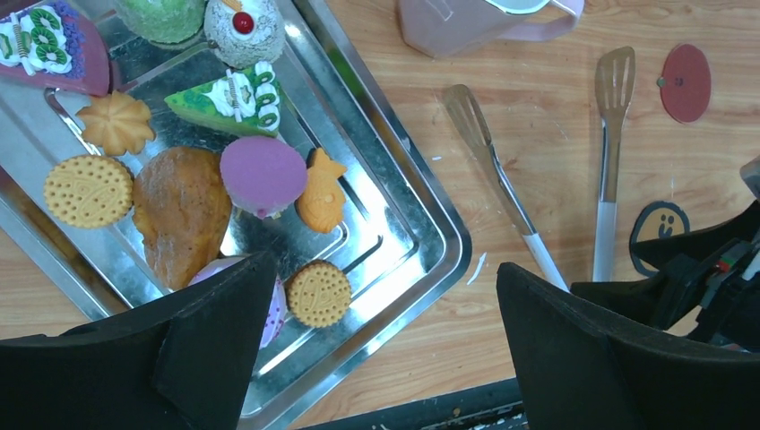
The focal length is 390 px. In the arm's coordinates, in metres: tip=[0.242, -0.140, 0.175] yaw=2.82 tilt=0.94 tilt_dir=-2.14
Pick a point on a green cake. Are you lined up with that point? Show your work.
Green cake: pixel (230, 105)
Going straight down, the gripper lands at: (320, 245)
Offset right in the image ≈ -0.066 m
Offset up in the image ≈ 0.091 m
Image right, in the arm's axes = (cos(yaw), sin(yaw)) = (cos(2.82), sin(2.82)) = (-0.949, 0.316)
Image up, in the arm's axes = (-sin(yaw), cos(yaw)) = (-0.316, -0.949)
Move = offset right × image right + offset up × image up = -0.066 × (-0.949, 0.316) + 0.091 × (-0.316, -0.949) = (0.034, -0.107) m
Target = tip + move = (0.242, -0.140) + (0.034, -0.107) = (0.276, -0.247) m
Length of the move = √(0.034² + (-0.107)²) = 0.112 m
Lined up (within 0.02 m)? 0.112 ≥ 0.02, so no
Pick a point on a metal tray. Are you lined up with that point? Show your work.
Metal tray: pixel (400, 248)
Going straight down, the gripper lands at: (320, 245)
Offset right in the image ≈ 0.067 m
Offset up in the image ≈ -0.002 m
Image right, in the arm's axes = (cos(yaw), sin(yaw)) = (cos(2.82), sin(2.82)) = (-0.949, 0.316)
Image up, in the arm's axes = (-sin(yaw), cos(yaw)) = (-0.316, -0.949)
Move = offset right × image right + offset up × image up = 0.067 × (-0.949, 0.316) + (-0.002) × (-0.316, -0.949) = (-0.063, 0.023) m
Target = tip + move = (0.242, -0.140) + (-0.063, 0.023) = (0.179, -0.117) m
Length of the move = √((-0.063)² + 0.023²) = 0.067 m
Lined up (within 0.02 m)? 0.067 ≥ 0.02, so no
